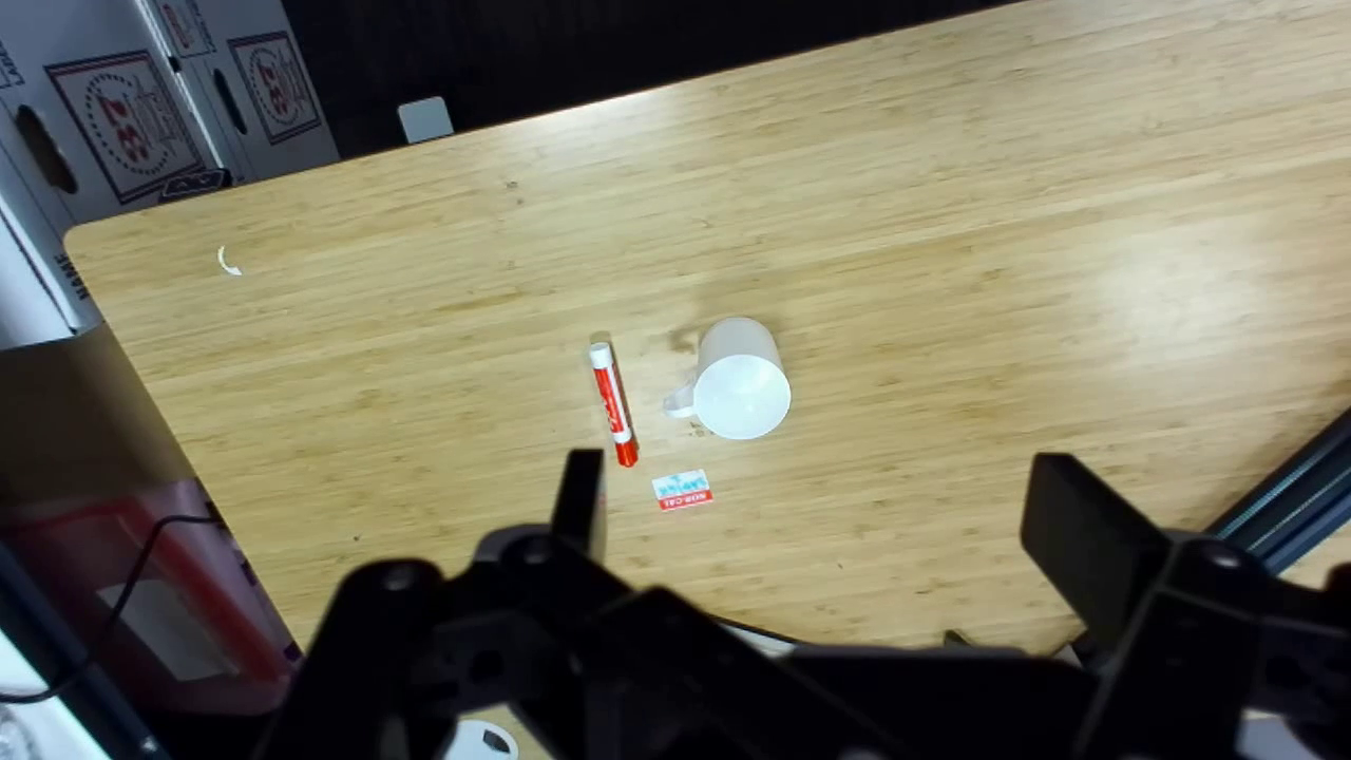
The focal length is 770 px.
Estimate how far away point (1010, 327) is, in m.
0.63
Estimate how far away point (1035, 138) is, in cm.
55.9
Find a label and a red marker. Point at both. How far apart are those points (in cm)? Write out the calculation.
Label: pixel (682, 489), depth ≈ 73.0 cm
Red marker: pixel (603, 357), depth ≈ 64.8 cm
Offset in the image plane ≈ 13.9 cm
Depth offset = 73.0 − 64.8 = 8.2 cm
Total distance = √(offset in the image plane² + depth offset²) = √(13.9² + 8.2²) = 16.1 cm
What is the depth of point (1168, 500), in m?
0.71
